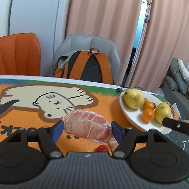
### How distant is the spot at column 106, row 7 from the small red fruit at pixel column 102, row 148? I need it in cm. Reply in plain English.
Measured point to point, the small red fruit at pixel column 102, row 148 and the spot at column 106, row 7 are 147.3 cm apart.

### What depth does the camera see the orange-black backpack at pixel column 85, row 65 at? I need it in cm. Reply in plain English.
The orange-black backpack at pixel column 85, row 65 sits 64.7 cm from the camera.

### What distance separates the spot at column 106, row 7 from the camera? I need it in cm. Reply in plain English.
Seen from the camera, the spot at column 106, row 7 lies at a depth of 103.5 cm.

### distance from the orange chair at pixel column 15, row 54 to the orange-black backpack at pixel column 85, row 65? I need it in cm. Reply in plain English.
The direct distance between the orange chair at pixel column 15, row 54 and the orange-black backpack at pixel column 85, row 65 works out to 63.5 cm.

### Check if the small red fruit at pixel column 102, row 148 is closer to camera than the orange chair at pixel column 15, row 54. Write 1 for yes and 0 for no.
1

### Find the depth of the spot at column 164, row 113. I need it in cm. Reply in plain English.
The spot at column 164, row 113 lies at roughly 27.6 cm from the camera.

